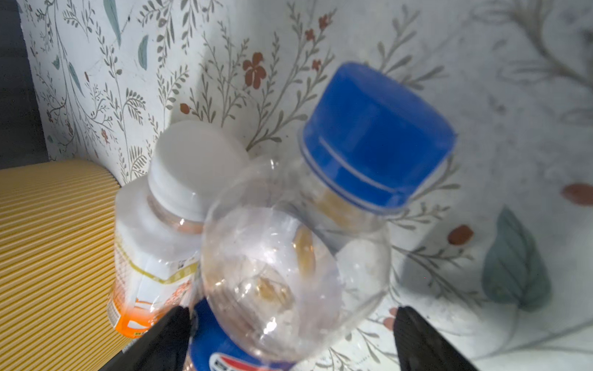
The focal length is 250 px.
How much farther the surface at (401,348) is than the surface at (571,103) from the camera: 37 millimetres.
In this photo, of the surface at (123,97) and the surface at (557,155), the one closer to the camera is the surface at (557,155).
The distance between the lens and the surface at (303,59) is 97 millimetres.
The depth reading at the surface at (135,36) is 157 millimetres.
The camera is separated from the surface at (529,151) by 68 millimetres.
